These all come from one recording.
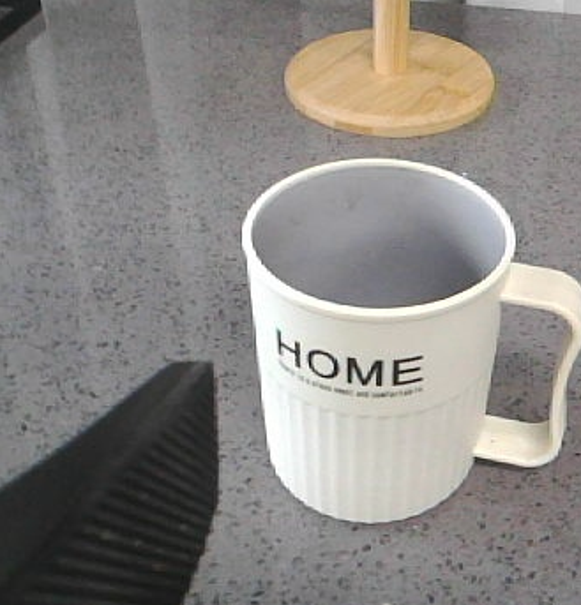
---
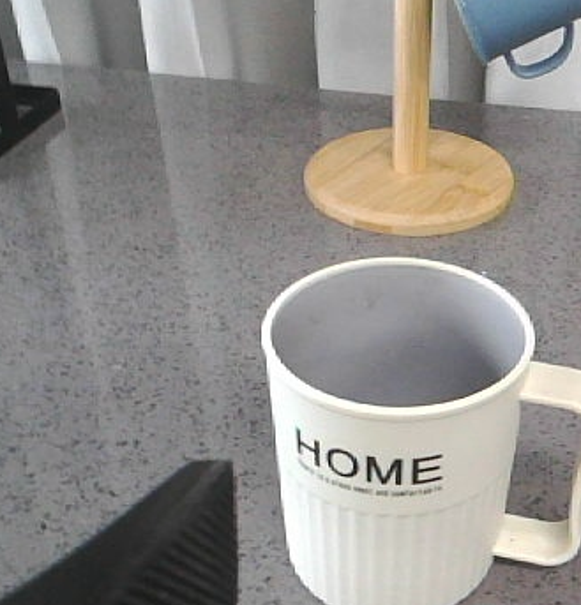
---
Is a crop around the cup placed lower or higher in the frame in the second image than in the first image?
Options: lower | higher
lower
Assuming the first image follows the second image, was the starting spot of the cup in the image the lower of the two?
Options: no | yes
yes
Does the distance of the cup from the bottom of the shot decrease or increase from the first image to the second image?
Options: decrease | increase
decrease
